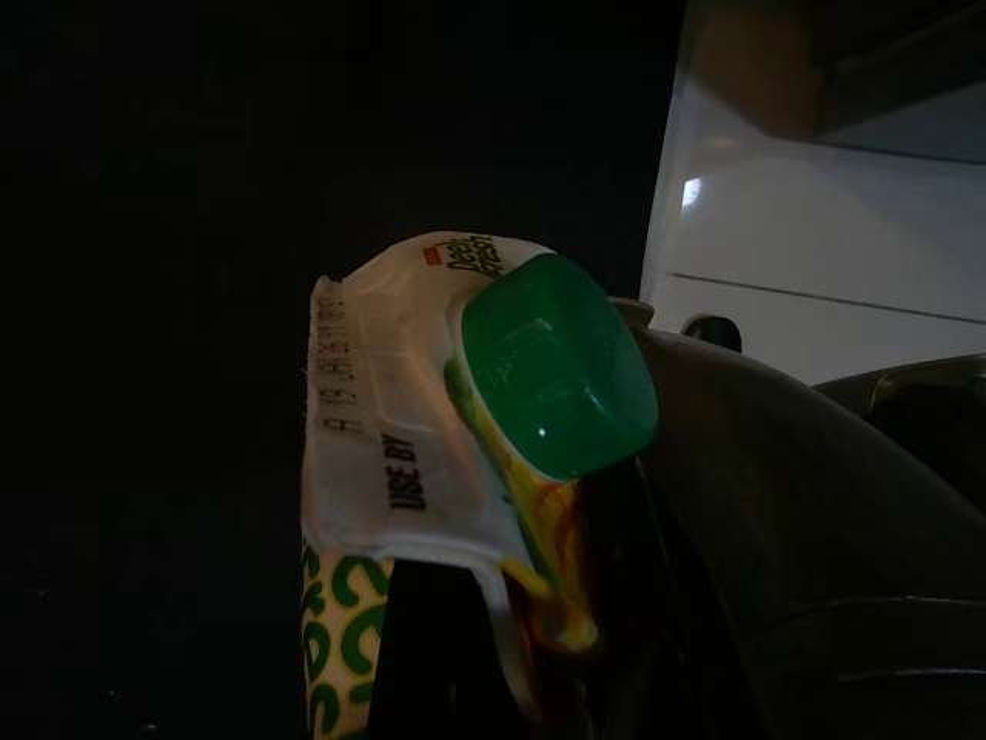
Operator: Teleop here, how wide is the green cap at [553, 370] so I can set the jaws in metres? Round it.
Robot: 0.02
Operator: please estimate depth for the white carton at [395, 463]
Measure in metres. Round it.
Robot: 0.07
